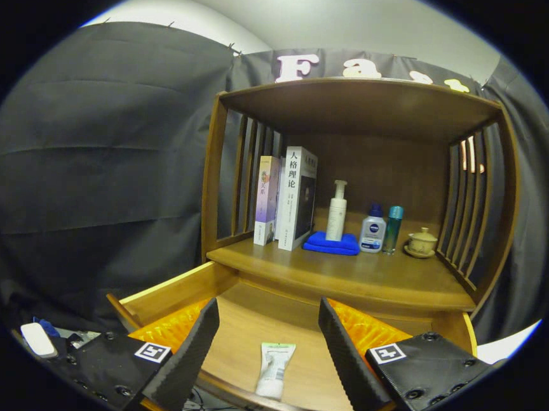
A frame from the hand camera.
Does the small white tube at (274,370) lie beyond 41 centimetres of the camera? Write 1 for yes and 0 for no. 0
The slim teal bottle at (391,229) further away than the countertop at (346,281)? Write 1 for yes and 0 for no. 1
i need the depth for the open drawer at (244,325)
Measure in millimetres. 305 millimetres
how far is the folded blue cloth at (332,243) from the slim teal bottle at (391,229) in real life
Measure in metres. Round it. 0.16 metres
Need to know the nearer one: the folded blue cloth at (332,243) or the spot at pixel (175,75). the folded blue cloth at (332,243)
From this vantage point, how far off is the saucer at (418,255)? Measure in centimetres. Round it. 42 centimetres
